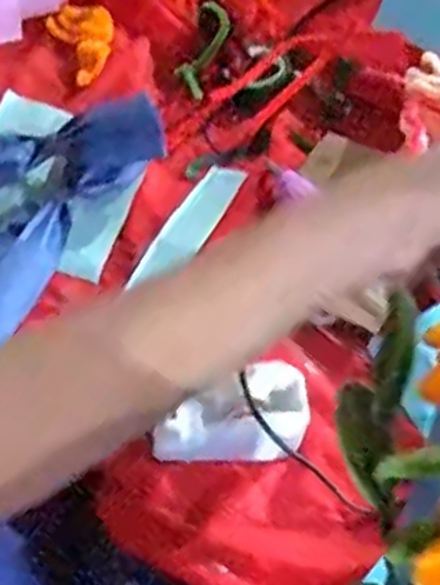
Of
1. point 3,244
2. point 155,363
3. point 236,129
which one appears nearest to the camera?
point 155,363

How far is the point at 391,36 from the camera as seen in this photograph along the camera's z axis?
70.8cm

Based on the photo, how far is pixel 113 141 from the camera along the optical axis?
642mm

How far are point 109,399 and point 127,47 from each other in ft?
1.564

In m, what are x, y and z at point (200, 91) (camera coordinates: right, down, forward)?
(-0.016, -0.167, 0.694)

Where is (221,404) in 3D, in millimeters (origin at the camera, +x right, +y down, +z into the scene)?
(1, 74, 537)

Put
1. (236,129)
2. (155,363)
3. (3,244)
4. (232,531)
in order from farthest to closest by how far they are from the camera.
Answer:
(236,129) > (3,244) > (232,531) > (155,363)

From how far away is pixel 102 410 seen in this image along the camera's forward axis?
309 millimetres

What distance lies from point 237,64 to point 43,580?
43.9 centimetres

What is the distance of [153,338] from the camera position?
0.309 m

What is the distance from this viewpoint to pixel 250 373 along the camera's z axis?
53.7 centimetres

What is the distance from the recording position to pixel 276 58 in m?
0.704

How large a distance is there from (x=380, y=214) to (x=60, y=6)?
504 mm

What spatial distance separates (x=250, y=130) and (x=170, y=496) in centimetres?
31.3

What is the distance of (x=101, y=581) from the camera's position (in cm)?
52.7

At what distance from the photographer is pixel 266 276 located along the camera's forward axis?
31.2cm

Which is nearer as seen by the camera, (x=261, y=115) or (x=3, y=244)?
(x=3, y=244)

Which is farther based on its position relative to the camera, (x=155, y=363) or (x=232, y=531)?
(x=232, y=531)

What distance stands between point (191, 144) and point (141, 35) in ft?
0.377

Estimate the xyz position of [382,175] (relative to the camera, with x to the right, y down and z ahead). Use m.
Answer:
(0.060, -0.043, 0.304)

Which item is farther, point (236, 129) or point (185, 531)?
point (236, 129)

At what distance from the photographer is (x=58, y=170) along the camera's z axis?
63.3cm
